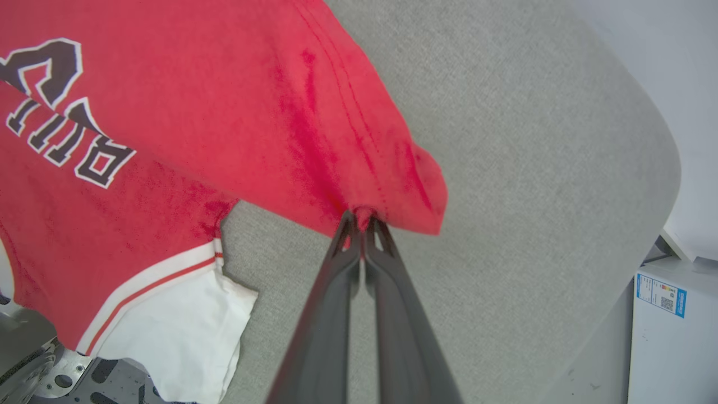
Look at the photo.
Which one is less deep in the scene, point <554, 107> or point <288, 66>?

point <288, 66>

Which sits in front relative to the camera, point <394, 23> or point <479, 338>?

point <394, 23>

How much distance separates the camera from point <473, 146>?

22.9 cm

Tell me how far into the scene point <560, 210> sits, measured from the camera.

25.2 cm

